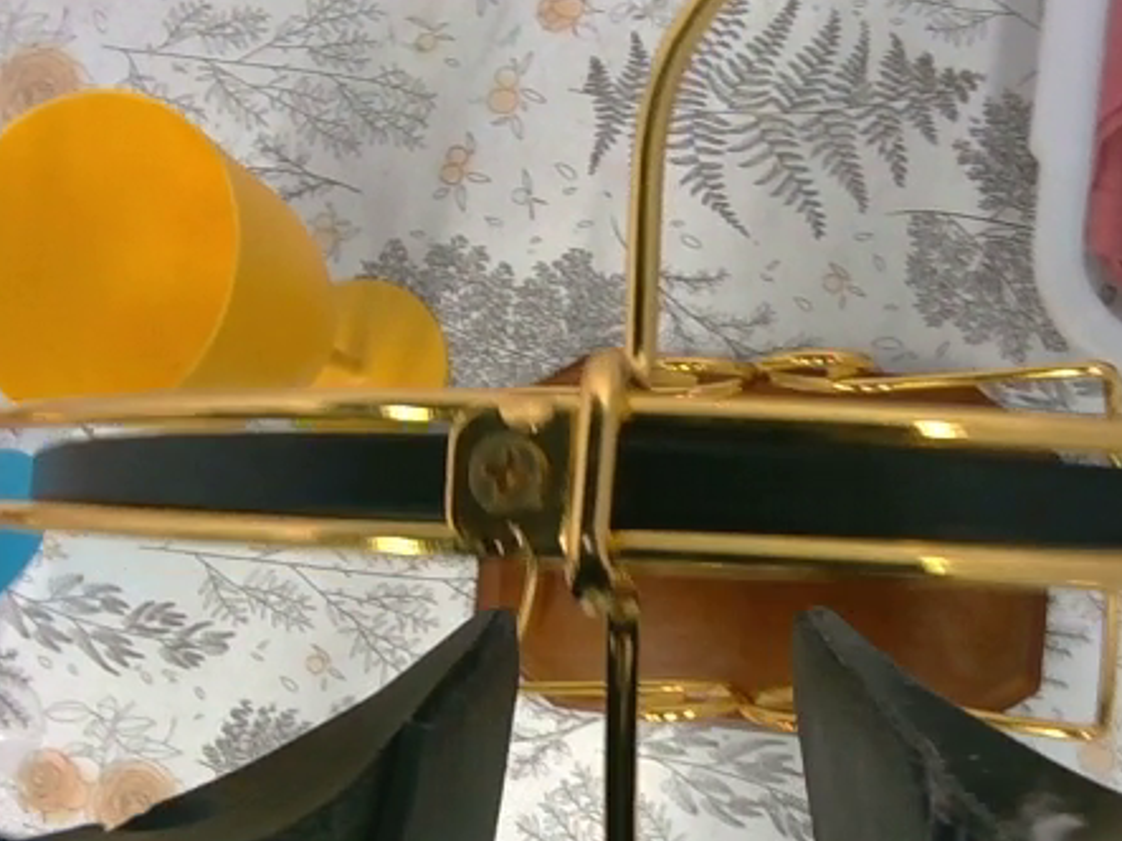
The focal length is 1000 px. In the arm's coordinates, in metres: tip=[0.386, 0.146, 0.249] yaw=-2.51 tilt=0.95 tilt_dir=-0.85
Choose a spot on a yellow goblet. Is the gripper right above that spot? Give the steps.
Yellow goblet: pixel (125, 259)
Where the gripper would land: (736, 592)
Offset right in the image ≈ -0.171 m
Offset up in the image ≈ 0.099 m
Image right, in the arm's axes = (cos(yaw), sin(yaw)) = (cos(-2.51), sin(-2.51)) = (-0.807, -0.590)
Image up, in the arm's axes = (-sin(yaw), cos(yaw)) = (0.590, -0.807)
Move = offset right × image right + offset up × image up = -0.171 × (-0.807, -0.590) + 0.099 × (0.590, -0.807) = (0.196, 0.021) m
Target = tip + move = (0.386, 0.146) + (0.196, 0.021) = (0.582, 0.167) m
Distance to move = √(0.196² + 0.021²) = 0.197 m
Lined up (within 0.02 m)? 0.197 ≥ 0.02, so no
